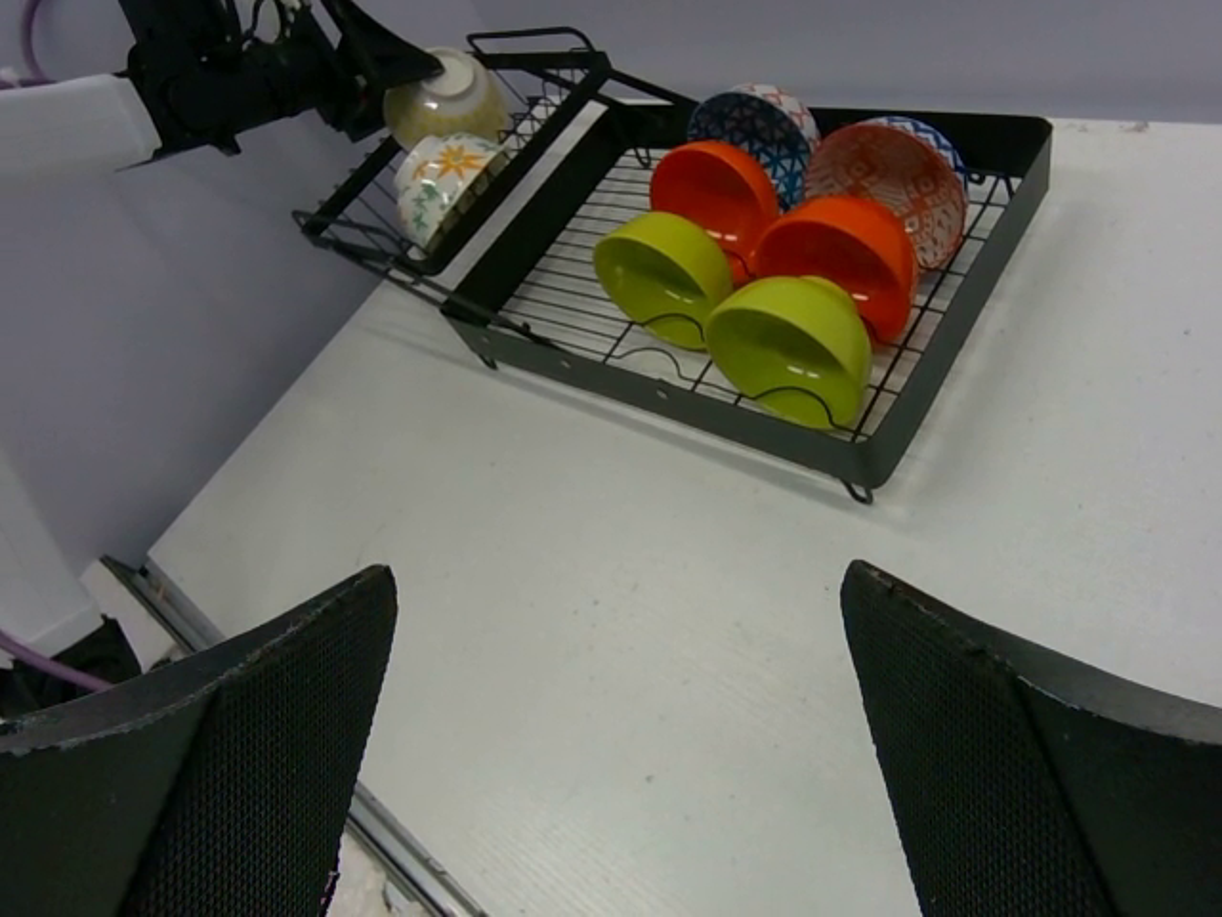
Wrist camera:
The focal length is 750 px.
> depth of the cream sun-patterned bowl seen at (443, 172)
Report lengths in millimetres.
about 574 mm
> Compute the real length of the cream sun-patterned bowl seen at (443, 172). Report lengths in millimetres.
about 89 mm
> Could you figure out which of the rack and the orange bowl seen at (846, 239) is farther away?
the rack
